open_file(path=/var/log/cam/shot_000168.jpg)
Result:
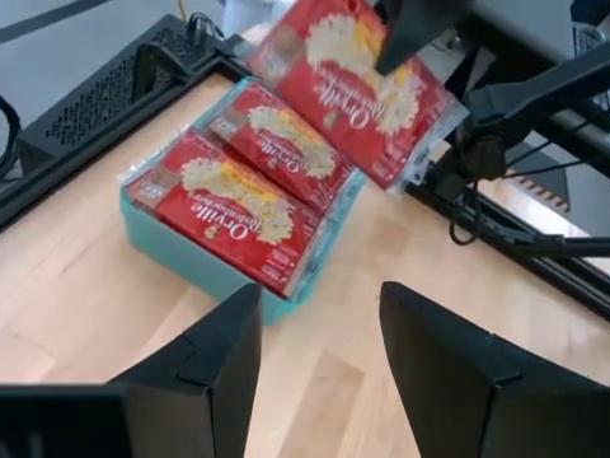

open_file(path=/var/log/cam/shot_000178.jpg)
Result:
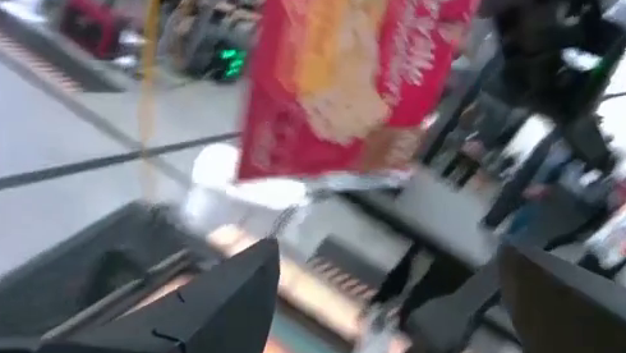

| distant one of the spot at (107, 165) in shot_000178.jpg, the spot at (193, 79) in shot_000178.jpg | spot at (193, 79) in shot_000178.jpg |
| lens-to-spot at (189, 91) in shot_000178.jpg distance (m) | 3.939 |
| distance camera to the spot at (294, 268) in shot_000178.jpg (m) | 0.756 |
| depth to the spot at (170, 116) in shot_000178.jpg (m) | 3.243 |
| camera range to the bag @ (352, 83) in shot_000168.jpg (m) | 0.331 |
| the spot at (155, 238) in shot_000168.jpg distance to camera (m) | 0.353 |
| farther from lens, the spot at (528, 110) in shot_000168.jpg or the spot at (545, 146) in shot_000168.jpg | spot at (545, 146) in shot_000168.jpg |
